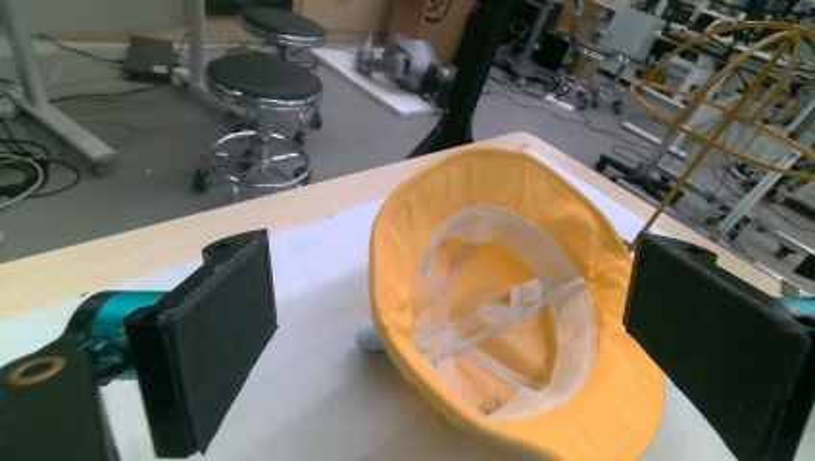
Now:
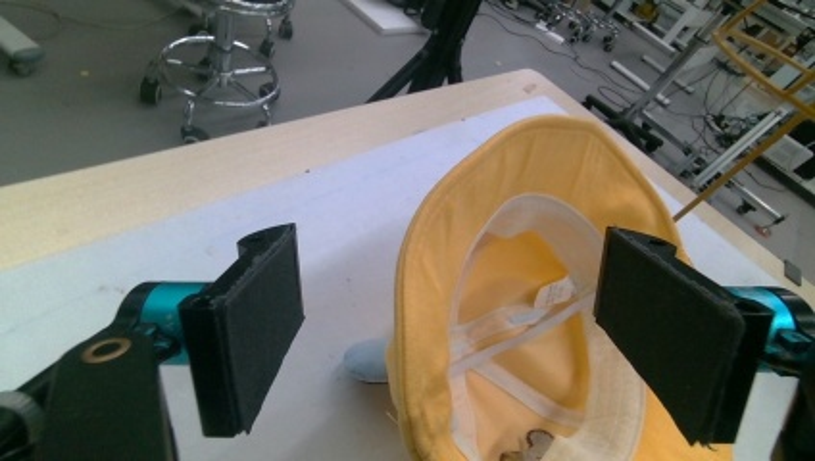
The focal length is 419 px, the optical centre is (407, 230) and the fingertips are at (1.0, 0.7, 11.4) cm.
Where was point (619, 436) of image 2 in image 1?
[570, 385]
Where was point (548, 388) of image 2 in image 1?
[525, 369]
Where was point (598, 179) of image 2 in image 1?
[542, 196]
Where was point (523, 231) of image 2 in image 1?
[489, 240]
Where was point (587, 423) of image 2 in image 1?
[550, 384]
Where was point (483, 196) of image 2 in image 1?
[437, 199]
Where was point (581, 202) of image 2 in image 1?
[530, 214]
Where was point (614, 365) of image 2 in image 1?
[574, 342]
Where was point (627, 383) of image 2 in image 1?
[582, 352]
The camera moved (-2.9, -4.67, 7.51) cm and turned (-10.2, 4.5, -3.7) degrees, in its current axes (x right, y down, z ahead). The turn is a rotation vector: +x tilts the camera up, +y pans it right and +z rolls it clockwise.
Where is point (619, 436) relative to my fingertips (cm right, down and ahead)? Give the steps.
In image 1: (570, 385)
Lens distortion: small
Corrected for the turn = (570, 385) rotated by (10.2, -4.5, 3.7) degrees = (519, 310)
Parallax in y = 310 - 436 = -126 px
Pixels from centre = 310 - 230 = 80 px
Depth = (focal length · move down - pixels from centre · move ahead) / parallax = (419 · (-4.67) - 80 · 7.51) / (-126) = (-1956.73 - 600.8) / (-126) = -2557.53 / (-126) = 20.3 cm
Right of the camera ≈ 10.4 cm
Down from the camera ≈ 10.1 cm
From the fingertips = (right, down, depth) - fingertips = (10.4, 10.1, 20.3) - (1.0, 0.7, 11.4) = (9.4, 9.4, 8.9) cm
Between the fingers? no
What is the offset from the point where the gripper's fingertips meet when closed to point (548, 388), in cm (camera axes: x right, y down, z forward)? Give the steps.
In image 1: (525, 369)
Lens distortion: small
Corrected for the turn = (525, 369) rotated by (10.2, -4.5, 3.7) degrees = (480, 294)
Parallax in y = 294 - 388 = -94 px
Pixels from centre = 294 - 230 = 64 px
Depth = (focal length · move down - pixels from centre · move ahead) / parallax = (419 · (-4.67) - 64 · 7.51) / (-94) = (-1956.73 - 480.64) / (-94) = -2437.37 / (-94) = 25.9 cm
Right of the camera = (x - centre x) · depth / focal length = (548 - 407) · 25.9 / 419 = 8.7 cm
Down from the camera = (y - centre y) · depth / focal length = (388 - 230) · 25.9 / 419 = 9.8 cm
From the fingertips = (right, down, depth) - fingertips = (8.7, 9.8, 25.9) - (1.0, 0.7, 11.4) = (7.7, 9.1, 14.5) cm
Between the fingers? no
